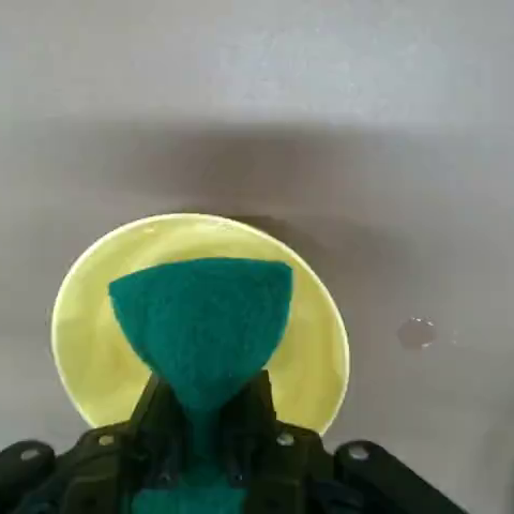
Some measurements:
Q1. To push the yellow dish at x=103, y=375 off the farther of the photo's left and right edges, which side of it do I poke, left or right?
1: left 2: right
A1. 1

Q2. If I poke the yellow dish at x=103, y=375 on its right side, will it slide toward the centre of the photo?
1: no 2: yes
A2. 1

